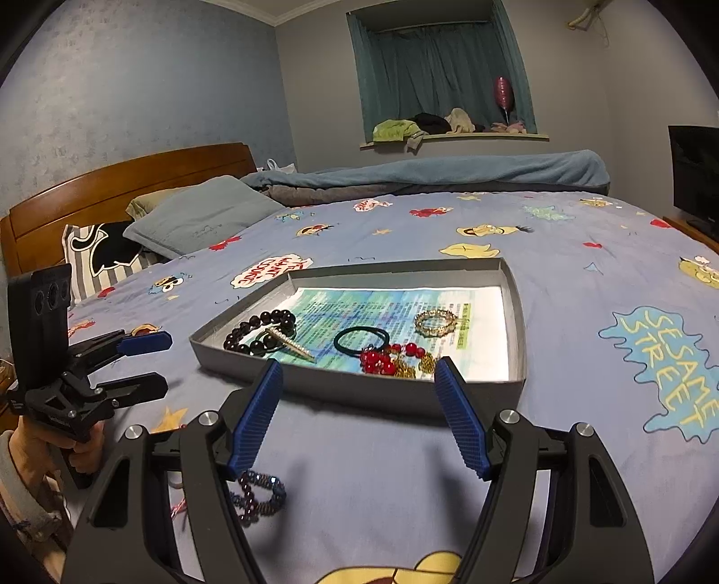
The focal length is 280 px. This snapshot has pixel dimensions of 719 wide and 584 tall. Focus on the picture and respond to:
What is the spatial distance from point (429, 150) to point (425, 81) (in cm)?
100.2

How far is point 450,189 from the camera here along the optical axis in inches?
41.72

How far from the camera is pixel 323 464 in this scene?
0.138m

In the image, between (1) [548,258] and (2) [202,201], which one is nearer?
(1) [548,258]

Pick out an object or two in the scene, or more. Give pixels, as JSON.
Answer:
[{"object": "dark purple bead bracelet", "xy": [259, 494]}]

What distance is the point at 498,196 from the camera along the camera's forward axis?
83.1 cm

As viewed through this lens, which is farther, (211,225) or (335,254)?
(211,225)

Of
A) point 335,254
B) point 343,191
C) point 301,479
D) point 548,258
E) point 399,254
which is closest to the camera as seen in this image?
point 301,479

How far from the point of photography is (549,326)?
200mm

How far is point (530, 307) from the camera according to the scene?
23.4cm

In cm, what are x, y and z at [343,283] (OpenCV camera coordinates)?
(-1.7, -1.5, 36.5)

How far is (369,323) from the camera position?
0.279m

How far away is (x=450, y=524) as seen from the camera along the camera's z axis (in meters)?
0.092

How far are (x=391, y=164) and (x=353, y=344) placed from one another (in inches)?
44.25

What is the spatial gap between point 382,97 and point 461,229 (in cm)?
233.7

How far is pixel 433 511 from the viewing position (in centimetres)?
10.1

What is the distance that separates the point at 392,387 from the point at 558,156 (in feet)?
4.119

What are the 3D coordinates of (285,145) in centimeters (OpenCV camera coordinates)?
(-64.5, -136.2, 221.2)
